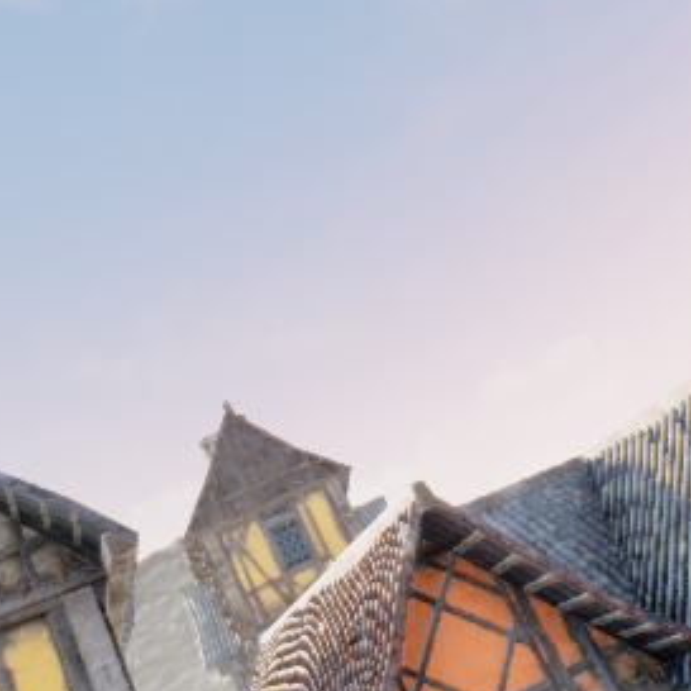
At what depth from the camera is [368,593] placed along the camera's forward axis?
29.3ft

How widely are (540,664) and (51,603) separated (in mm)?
5343

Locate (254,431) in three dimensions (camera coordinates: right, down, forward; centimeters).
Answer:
(-268, 263, 2282)

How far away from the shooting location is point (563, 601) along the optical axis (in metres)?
8.97

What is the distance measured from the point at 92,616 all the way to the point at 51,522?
112 cm

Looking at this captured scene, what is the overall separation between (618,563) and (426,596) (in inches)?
143

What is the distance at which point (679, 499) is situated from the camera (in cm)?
1037

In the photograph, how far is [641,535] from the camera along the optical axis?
1086cm

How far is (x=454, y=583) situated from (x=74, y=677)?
4.22 m

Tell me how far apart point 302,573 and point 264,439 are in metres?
3.97

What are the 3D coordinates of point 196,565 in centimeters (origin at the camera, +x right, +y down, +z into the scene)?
(-453, 675, 2341)

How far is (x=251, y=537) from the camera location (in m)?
21.4

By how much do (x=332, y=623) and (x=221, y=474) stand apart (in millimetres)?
12333

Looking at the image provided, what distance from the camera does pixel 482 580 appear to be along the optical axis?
29.4 feet

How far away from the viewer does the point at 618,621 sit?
887 centimetres

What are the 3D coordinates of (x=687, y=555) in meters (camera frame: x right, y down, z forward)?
(4.02, 2.59, 9.79)

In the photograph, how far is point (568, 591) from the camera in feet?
28.7

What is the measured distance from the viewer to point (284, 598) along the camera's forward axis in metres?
20.7
